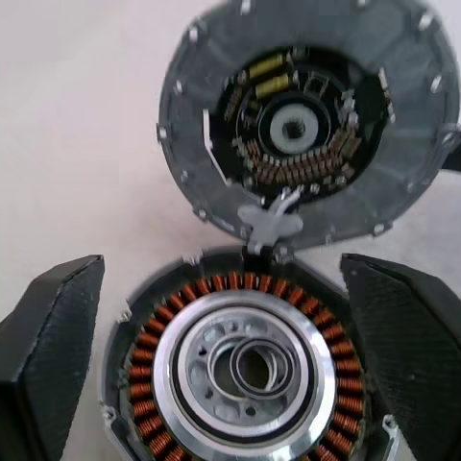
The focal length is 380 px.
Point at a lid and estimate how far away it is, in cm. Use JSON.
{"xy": [307, 125], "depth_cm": 11.1}
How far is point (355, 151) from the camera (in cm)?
11.1
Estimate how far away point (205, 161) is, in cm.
12.2
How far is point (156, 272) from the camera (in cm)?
13.1
